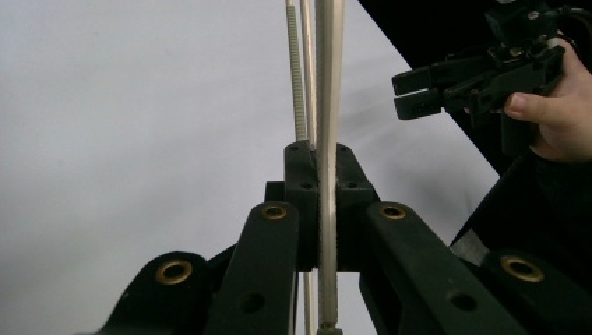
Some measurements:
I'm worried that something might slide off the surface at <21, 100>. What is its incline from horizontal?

approx. 0°

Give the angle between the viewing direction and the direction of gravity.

approx. 40°

